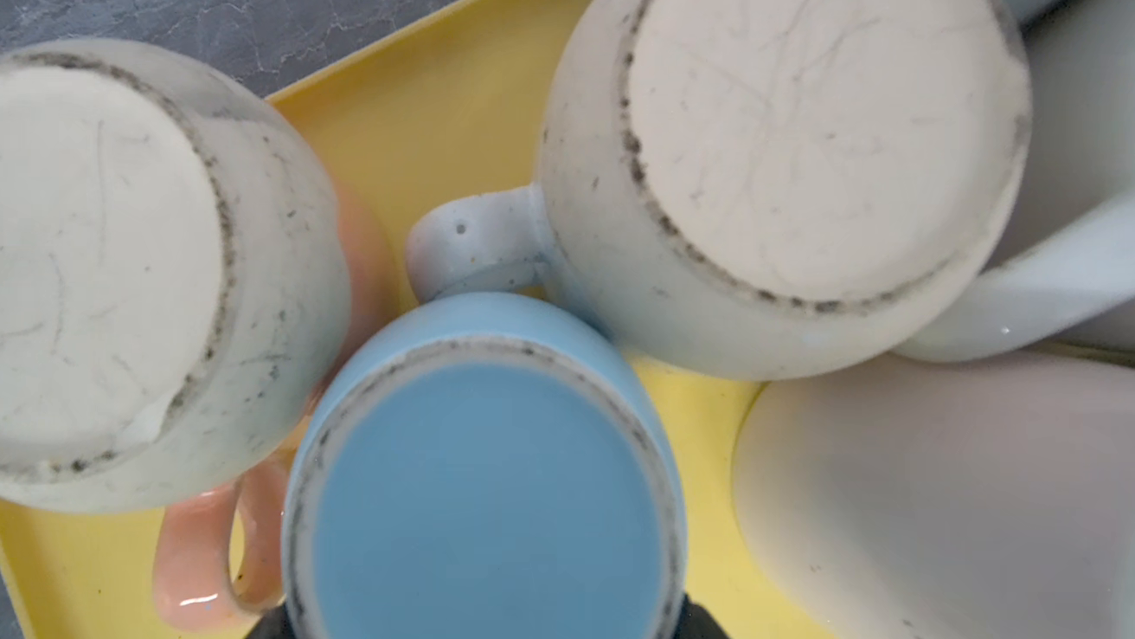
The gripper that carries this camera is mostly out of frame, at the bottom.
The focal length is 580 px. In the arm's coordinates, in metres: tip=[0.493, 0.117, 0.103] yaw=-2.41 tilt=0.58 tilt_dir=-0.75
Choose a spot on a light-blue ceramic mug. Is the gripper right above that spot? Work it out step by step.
Light-blue ceramic mug: at (482, 534)
Where the gripper would land: (476, 636)
Error right in the image ≈ 0.002 m
Error up in the image ≈ 0.019 m
Image right, in the arm's axes = (cos(yaw), sin(yaw)) = (cos(-2.41), sin(-2.41)) = (-0.744, -0.668)
Image up, in the arm's axes = (-sin(yaw), cos(yaw)) = (0.668, -0.744)
Move = error right × image right + error up × image up = 0.002 × (-0.744, -0.668) + 0.019 × (0.668, -0.744) = (0.011, -0.015) m
Target = tip + move = (0.493, 0.117) + (0.011, -0.015) = (0.504, 0.102) m
Length of the move = √(0.011² + (-0.015)²) = 0.019 m
Lined up (within 0.02 m)? 0.019 < 0.02, so yes
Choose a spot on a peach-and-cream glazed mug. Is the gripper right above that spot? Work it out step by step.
Peach-and-cream glazed mug: at (48, 265)
Where the gripper would land: (476, 636)
Error right in the image ≈ -0.068 m
Error up in the image ≈ 0.056 m
Image right, in the arm's axes = (cos(yaw), sin(yaw)) = (cos(-2.41), sin(-2.41)) = (-0.744, -0.668)
Image up, in the arm's axes = (-sin(yaw), cos(yaw)) = (0.668, -0.744)
Move = error right × image right + error up × image up = -0.068 × (-0.744, -0.668) + 0.056 × (0.668, -0.744) = (0.088, 0.004) m
Target = tip + move = (0.493, 0.117) + (0.088, 0.004) = (0.581, 0.121) m
Length of the move = √(0.088² + 0.004²) = 0.088 m
Lined up (within 0.02 m)? 0.088 ≥ 0.02, so no
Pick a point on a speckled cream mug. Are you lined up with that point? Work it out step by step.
Speckled cream mug: at (812, 104)
Where the gripper would land: (476, 636)
Error right in the image ≈ 0.055 m
Error up in the image ≈ 0.079 m
Image right, in the arm's axes = (cos(yaw), sin(yaw)) = (cos(-2.41), sin(-2.41)) = (-0.744, -0.668)
Image up, in the arm's axes = (-sin(yaw), cos(yaw)) = (0.668, -0.744)
Move = error right × image right + error up × image up = 0.055 × (-0.744, -0.668) + 0.079 × (0.668, -0.744) = (0.012, -0.096) m
Target = tip + move = (0.493, 0.117) + (0.012, -0.096) = (0.505, 0.021) m
Length of the move = √(0.012² + (-0.096)²) = 0.097 m
Lined up (within 0.02 m)? 0.097 ≥ 0.02, so no
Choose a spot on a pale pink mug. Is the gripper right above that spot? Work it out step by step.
Pale pink mug: at (974, 534)
Where the gripper would land: (476, 636)
Error right in the image ≈ 0.087 m
Error up in the image ≈ 0.013 m
Image right, in the arm's axes = (cos(yaw), sin(yaw)) = (cos(-2.41), sin(-2.41)) = (-0.744, -0.668)
Image up, in the arm's axes = (-sin(yaw), cos(yaw)) = (0.668, -0.744)
Move = error right × image right + error up × image up = 0.087 × (-0.744, -0.668) + 0.013 × (0.668, -0.744) = (-0.056, -0.068) m
Target = tip + move = (0.493, 0.117) + (-0.056, -0.068) = (0.437, 0.049) m
Length of the move = √((-0.056)² + (-0.068)²) = 0.088 m
Lined up (within 0.02 m)? 0.088 ≥ 0.02, so no
